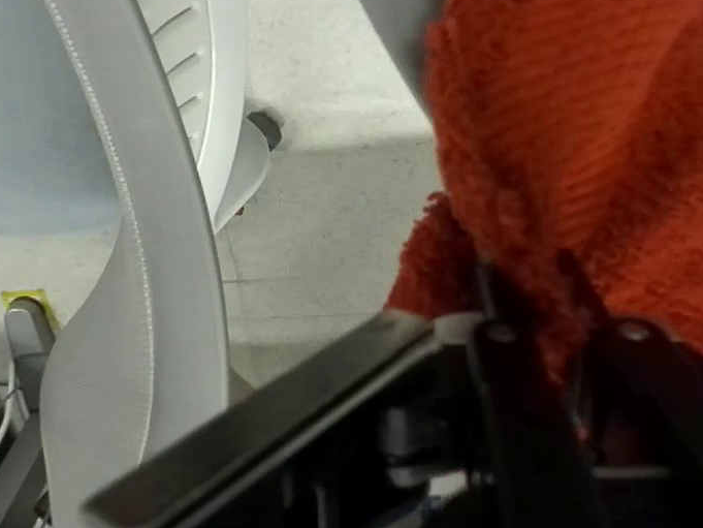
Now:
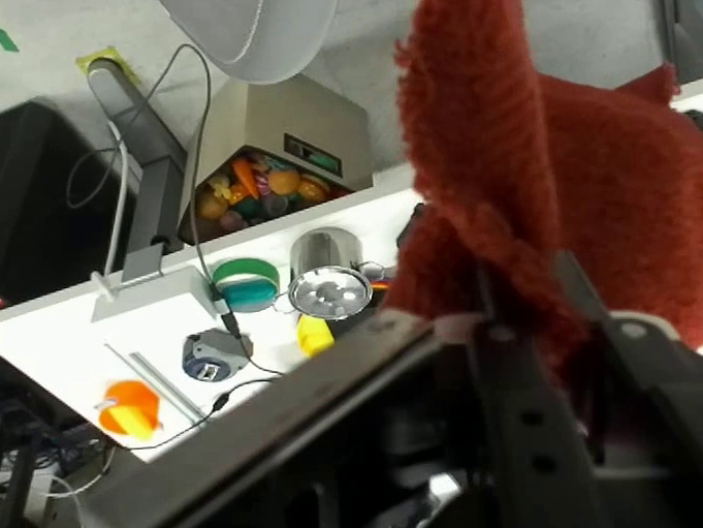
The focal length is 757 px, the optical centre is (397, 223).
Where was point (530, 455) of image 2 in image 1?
on the gripper
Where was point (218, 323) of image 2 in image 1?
out of view
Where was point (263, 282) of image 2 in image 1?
out of view
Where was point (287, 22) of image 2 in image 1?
out of view
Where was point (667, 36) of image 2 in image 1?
hidden
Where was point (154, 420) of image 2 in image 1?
out of view
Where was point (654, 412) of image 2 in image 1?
on the gripper
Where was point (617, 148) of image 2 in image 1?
moved
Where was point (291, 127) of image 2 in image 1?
hidden
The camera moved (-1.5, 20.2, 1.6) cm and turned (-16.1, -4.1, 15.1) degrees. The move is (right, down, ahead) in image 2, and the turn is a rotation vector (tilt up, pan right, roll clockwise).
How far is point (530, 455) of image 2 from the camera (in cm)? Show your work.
Same point in image 1: it moves with the camera, so can't triangulate
Estimated depth ~ 8.8 cm
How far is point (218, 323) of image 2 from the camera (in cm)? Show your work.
Same point in image 1: out of view, so can't triangulate
Estimated depth ~ 94.3 cm
